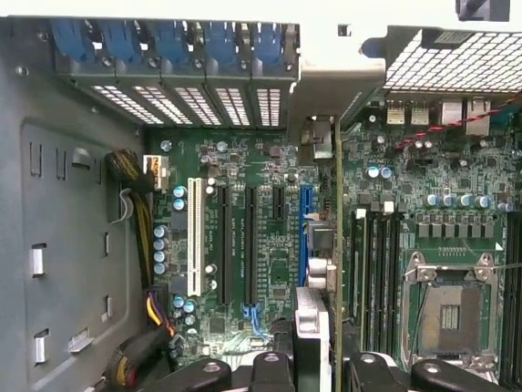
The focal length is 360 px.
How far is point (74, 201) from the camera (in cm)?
18.0
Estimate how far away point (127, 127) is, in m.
0.241
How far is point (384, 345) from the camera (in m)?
0.279
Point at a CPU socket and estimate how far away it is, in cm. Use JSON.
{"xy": [451, 315], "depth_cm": 28.2}
